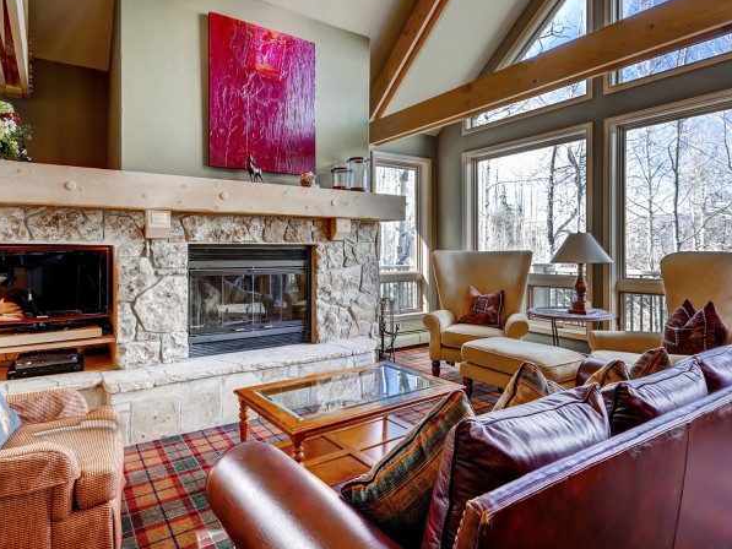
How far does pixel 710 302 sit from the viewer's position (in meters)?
2.92

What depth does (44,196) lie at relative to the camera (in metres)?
2.41

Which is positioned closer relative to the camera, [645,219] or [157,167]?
[157,167]

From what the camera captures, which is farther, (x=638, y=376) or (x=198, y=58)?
(x=198, y=58)

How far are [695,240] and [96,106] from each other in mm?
4985

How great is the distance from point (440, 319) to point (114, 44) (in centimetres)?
334

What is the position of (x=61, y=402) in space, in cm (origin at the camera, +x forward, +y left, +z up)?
(198, 137, -57)

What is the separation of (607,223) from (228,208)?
3.26m

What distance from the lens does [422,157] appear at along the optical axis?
5.49m

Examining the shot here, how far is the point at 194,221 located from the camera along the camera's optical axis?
3.04 meters

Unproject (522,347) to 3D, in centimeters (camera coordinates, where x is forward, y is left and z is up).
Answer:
(330, -110, -51)

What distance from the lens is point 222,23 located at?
318 centimetres

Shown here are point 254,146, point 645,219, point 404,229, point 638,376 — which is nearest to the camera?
point 638,376

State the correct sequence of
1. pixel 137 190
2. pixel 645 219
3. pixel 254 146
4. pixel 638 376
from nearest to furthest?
pixel 638 376 → pixel 137 190 → pixel 254 146 → pixel 645 219

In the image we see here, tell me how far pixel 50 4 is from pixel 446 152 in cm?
406

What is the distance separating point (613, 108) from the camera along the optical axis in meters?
4.07

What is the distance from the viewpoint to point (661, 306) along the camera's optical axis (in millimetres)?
3928

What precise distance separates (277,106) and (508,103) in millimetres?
1764

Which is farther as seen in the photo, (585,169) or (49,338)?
(585,169)

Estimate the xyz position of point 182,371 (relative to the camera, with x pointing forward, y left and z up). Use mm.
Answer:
(2832, 1171, -614)

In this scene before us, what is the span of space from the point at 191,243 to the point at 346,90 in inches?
75.2

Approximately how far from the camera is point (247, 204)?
10.2ft

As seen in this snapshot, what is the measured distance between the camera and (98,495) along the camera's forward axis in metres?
1.45
